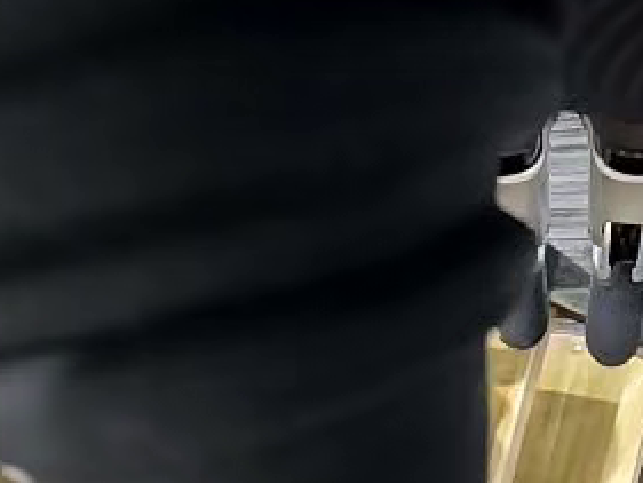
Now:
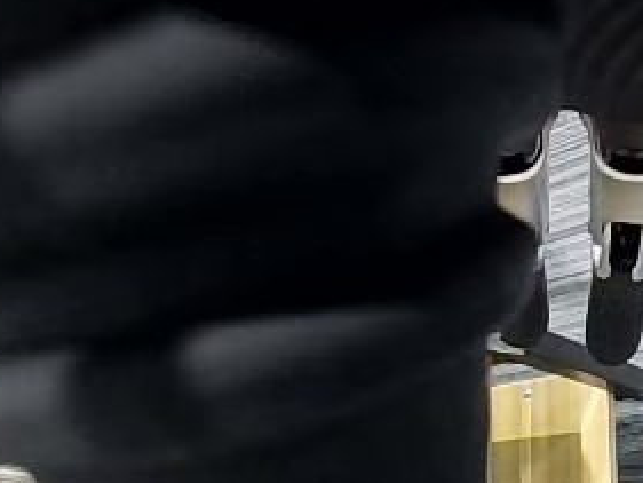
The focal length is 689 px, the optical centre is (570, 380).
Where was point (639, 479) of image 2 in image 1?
out of view
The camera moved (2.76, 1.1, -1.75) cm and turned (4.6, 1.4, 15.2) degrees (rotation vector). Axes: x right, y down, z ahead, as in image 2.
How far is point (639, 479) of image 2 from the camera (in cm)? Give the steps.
In image 1: out of view, so can't triangulate
Depth by eye: about 69.5 cm
